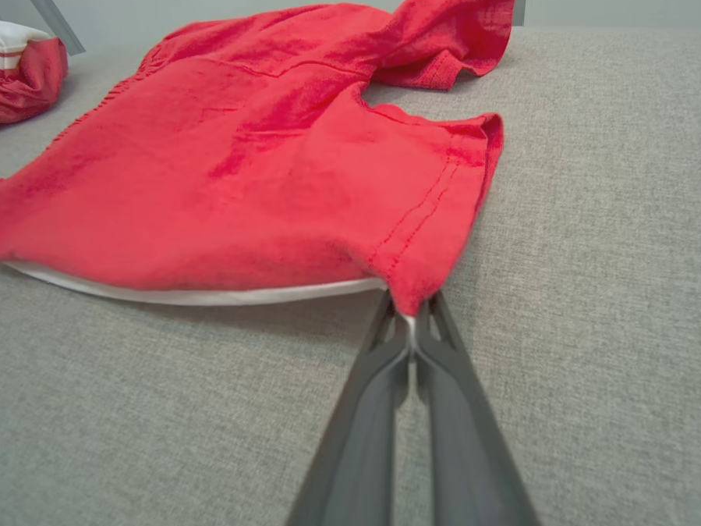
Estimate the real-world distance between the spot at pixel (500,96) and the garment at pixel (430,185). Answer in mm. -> about 113 mm
